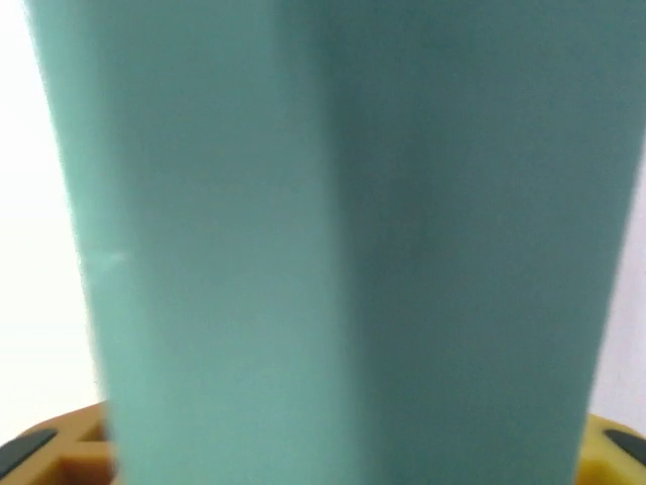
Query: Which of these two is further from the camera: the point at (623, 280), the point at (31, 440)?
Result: The point at (623, 280)
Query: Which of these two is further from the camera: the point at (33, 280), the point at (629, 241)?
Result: The point at (629, 241)
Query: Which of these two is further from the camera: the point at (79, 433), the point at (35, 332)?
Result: The point at (35, 332)
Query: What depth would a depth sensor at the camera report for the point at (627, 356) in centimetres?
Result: Approx. 16.8 centimeters
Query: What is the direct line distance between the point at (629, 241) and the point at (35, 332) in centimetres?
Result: Approx. 22.1 centimeters
